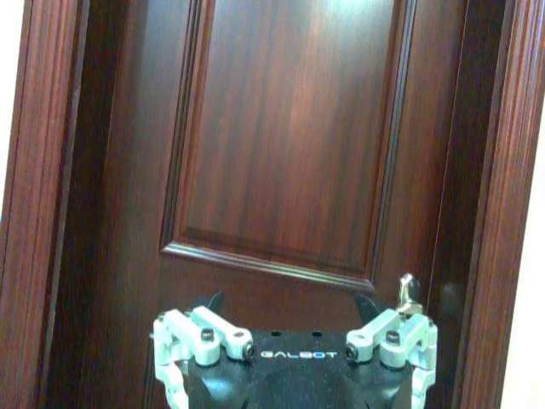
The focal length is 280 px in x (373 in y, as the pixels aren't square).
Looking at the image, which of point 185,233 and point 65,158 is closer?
point 65,158

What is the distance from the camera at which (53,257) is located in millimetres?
433

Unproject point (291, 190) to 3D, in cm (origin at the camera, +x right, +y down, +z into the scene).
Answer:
(3.6, -2.7, 56.9)

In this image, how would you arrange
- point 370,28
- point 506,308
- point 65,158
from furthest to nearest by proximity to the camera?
point 370,28
point 506,308
point 65,158

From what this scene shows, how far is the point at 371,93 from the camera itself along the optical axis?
581mm

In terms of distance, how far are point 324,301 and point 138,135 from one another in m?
0.439

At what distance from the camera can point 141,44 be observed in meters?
0.530

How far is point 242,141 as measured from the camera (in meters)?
0.559

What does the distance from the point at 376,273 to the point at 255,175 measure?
11.55 inches

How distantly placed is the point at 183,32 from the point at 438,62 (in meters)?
0.527

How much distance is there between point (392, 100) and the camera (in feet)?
1.918

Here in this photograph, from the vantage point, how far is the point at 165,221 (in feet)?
1.786

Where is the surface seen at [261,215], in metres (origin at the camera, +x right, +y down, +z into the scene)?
(-0.026, 0.010, 0.564)

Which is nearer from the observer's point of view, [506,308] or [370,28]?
[506,308]

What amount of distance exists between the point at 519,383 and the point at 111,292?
0.767m

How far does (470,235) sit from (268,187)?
38.3 centimetres

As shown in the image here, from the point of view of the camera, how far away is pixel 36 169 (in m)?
0.421

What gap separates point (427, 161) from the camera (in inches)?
23.24

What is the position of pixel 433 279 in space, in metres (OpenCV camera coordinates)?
(0.330, 0.110, 0.579)

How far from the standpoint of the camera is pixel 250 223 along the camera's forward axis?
1.844 feet

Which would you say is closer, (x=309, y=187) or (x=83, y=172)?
(x=83, y=172)

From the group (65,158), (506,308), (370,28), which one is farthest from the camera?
(370,28)

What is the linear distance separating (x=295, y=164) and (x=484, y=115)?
14.11 inches
